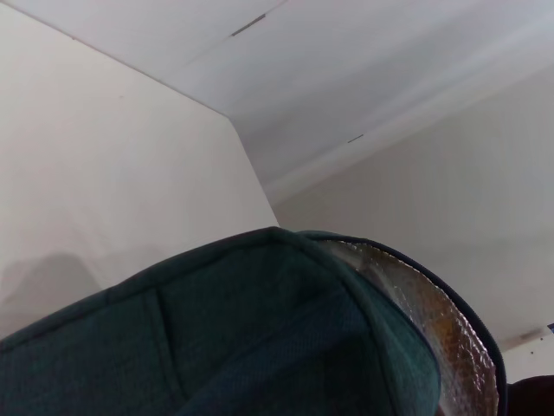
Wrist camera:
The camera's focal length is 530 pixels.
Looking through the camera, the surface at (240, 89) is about 72 cm away.
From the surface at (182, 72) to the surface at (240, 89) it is 13 cm.
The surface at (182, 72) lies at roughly 61 cm from the camera.
